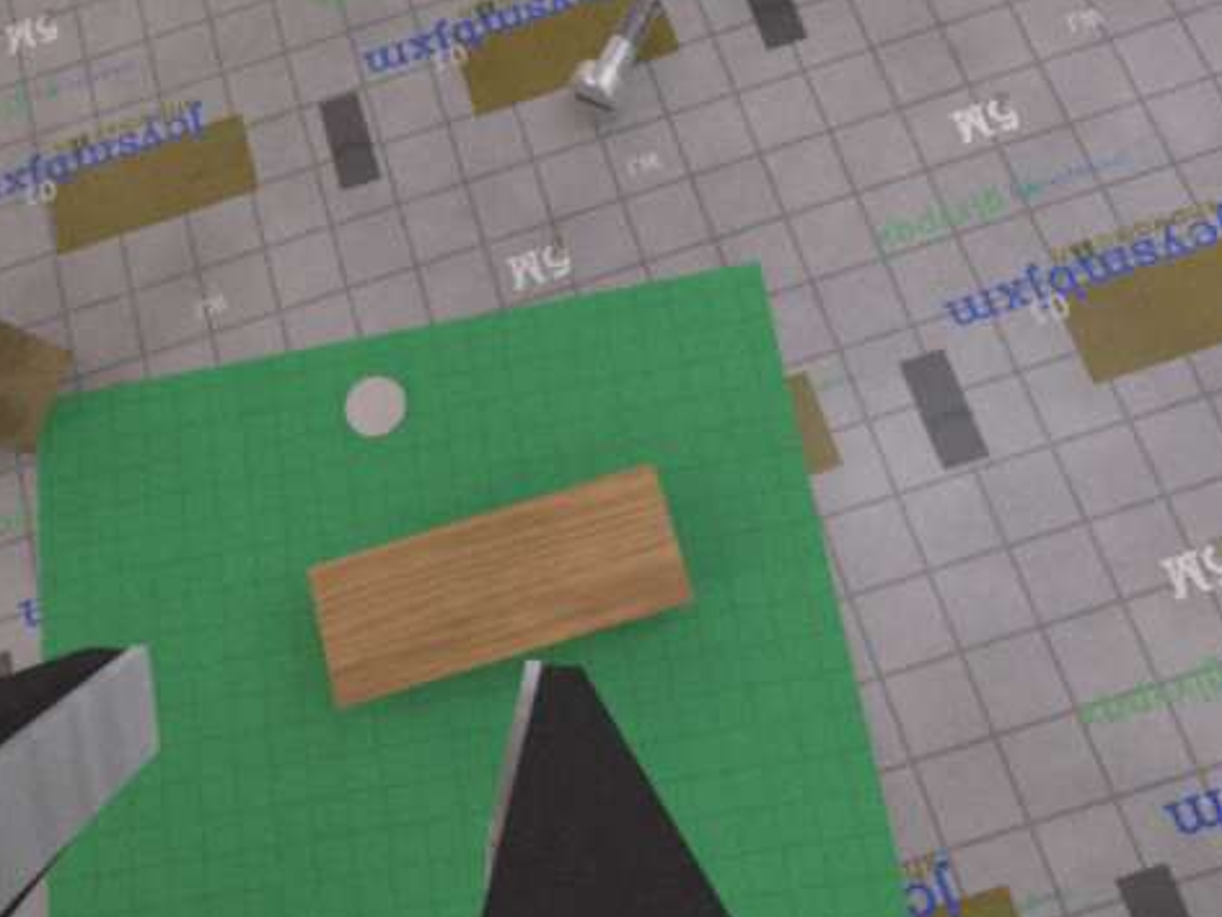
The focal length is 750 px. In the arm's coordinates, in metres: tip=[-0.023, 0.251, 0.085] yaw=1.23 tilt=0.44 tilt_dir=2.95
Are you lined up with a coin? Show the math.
Coin: at (376, 407)
Spot straight below the gripper: (498, 659)
Gap right in the picture ≈ -0.057 m
Gap up in the picture ≈ 0.087 m
Picture right, in the arm's axes = (cos(yaw), sin(yaw)) = (cos(1.23), sin(1.23)) = (0.334, 0.942)
Picture up, in the arm's axes = (-sin(yaw), cos(yaw)) = (-0.942, 0.334)
Move = gap right × picture right + gap up × picture up = -0.057 × (0.334, 0.942) + 0.087 × (-0.942, 0.334) = (-0.101, -0.025) m
Goal = tip + move = (-0.023, 0.251) + (-0.101, -0.025) = (-0.124, 0.226) m
Length of the move = √((-0.101)² + (-0.025)²) = 0.104 m
Lined up (within 0.02 m)? 0.104 ≥ 0.02, so no
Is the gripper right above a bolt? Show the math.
Bolt: at (604, 79)
Spot straight below the gripper: (498, 659)
Gap right in the picture ≈ 0.025 m
Gap up in the picture ≈ 0.208 m
Picture right, in the arm's axes = (cos(yaw), sin(yaw)) = (cos(1.23), sin(1.23)) = (0.334, 0.942)
Picture up, in the arm's axes = (-sin(yaw), cos(yaw)) = (-0.942, 0.334)
Move = gap right × picture right + gap up × picture up = 0.025 × (0.334, 0.942) + 0.208 × (-0.942, 0.334) = (-0.188, 0.093) m
Goal = tip + move = (-0.023, 0.251) + (-0.188, 0.093) = (-0.211, 0.344) m
Length of the move = √((-0.188)² + 0.093²) = 0.210 m
Lined up (within 0.02 m)? 0.210 ≥ 0.02, so no
